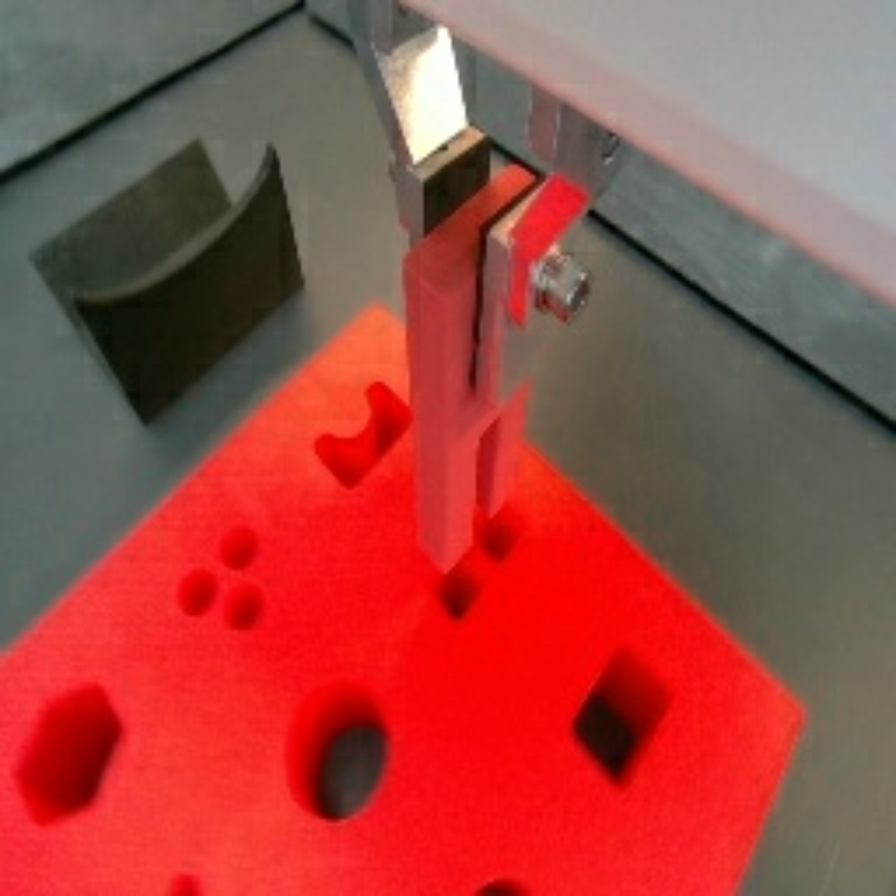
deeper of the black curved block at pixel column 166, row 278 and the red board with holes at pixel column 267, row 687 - the black curved block
